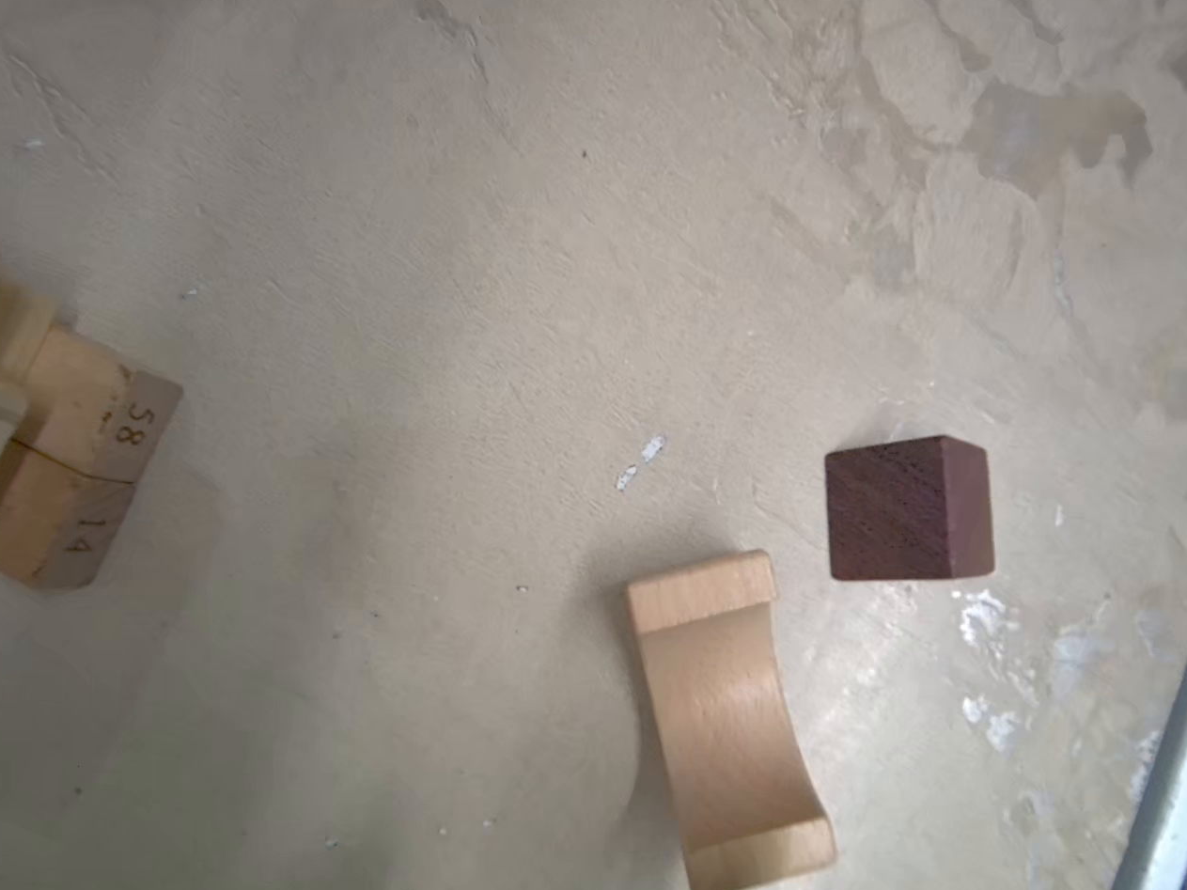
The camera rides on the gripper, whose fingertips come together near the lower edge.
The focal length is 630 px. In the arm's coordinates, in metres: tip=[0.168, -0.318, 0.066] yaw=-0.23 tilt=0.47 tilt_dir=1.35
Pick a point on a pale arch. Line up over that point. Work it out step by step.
Pale arch: pixel (725, 726)
Where the gripper would land: (653, 751)
Offset right in the picture ≈ 0.015 m
Offset up in the picture ≈ 0.009 m
Picture right, in the arm's axes = (cos(yaw), sin(yaw)) = (cos(-0.23), sin(-0.23)) = (0.974, -0.228)
Picture up, in the arm's axes = (-sin(yaw), cos(yaw)) = (0.228, 0.974)
Move = offset right × picture right + offset up × picture up = 0.015 × (0.974, -0.228) + 0.009 × (0.228, 0.974) = (0.017, 0.005) m
New position = tip + move = (0.168, -0.318) + (0.017, 0.005) = (0.185, -0.313) m
Distance to move = √(0.017² + 0.005²) = 0.018 m
Lined up to begin with (within 0.02 m)? 0.018 < 0.02, so yes
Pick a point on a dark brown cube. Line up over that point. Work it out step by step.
Dark brown cube: pixel (911, 510)
Where the gripper would land: (653, 751)
Offset right in the picture ≈ 0.058 m
Offset up in the picture ≈ 0.054 m
Picture right, in the arm's axes = (cos(yaw), sin(yaw)) = (cos(-0.23), sin(-0.23)) = (0.974, -0.228)
Picture up, in the arm's axes = (-sin(yaw), cos(yaw)) = (0.228, 0.974)
Move = offset right × picture right + offset up × picture up = 0.058 × (0.974, -0.228) + 0.054 × (0.228, 0.974) = (0.069, 0.039) m
New position = tip + move = (0.168, -0.318) + (0.069, 0.039) = (0.237, -0.279) m
Distance to move = √(0.069² + 0.039²) = 0.079 m
Lined up to begin with (within 0.02 m)? 0.079 ≥ 0.02, so no
